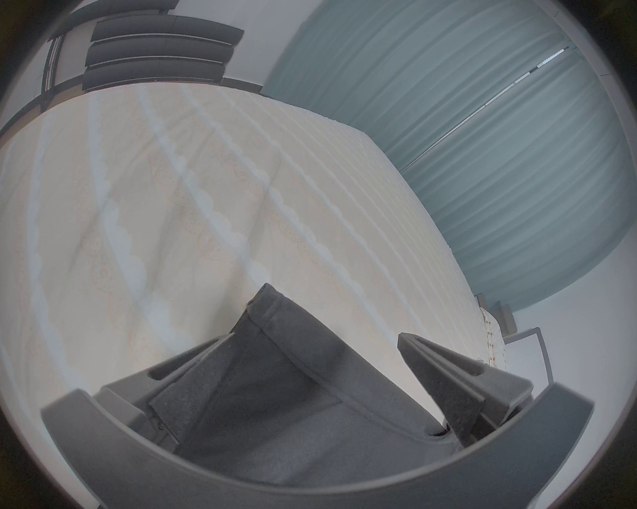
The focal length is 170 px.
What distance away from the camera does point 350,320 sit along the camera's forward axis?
173 millimetres

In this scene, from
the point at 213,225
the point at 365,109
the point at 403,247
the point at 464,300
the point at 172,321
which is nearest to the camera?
the point at 172,321

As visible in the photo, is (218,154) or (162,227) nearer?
(162,227)

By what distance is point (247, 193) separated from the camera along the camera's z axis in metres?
0.165

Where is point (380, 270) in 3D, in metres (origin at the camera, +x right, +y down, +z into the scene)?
(0.096, 0.024, 0.254)

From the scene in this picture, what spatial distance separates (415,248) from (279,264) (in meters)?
0.398

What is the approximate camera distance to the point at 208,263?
0.114 meters

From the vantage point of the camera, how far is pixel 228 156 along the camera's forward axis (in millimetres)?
172

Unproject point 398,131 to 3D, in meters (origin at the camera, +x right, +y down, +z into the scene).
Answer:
(0.585, -0.893, 1.016)

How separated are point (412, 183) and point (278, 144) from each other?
1236mm

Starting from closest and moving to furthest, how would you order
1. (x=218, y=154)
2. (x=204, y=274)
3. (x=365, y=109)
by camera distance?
(x=204, y=274) < (x=218, y=154) < (x=365, y=109)

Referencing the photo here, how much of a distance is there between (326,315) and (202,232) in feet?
0.426

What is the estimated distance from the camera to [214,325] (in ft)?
0.320

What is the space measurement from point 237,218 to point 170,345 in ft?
0.371

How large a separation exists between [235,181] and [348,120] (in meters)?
1.442

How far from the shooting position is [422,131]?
933 millimetres

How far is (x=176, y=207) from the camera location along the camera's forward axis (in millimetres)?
114

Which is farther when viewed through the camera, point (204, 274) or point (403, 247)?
point (403, 247)

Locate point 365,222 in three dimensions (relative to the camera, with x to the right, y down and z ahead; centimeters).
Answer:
(8.3, -5.6, 29.3)

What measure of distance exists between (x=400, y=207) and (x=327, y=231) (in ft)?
1.335

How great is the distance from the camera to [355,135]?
0.672m

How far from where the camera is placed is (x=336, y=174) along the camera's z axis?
1.043ft

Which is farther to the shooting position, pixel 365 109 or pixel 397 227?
pixel 365 109
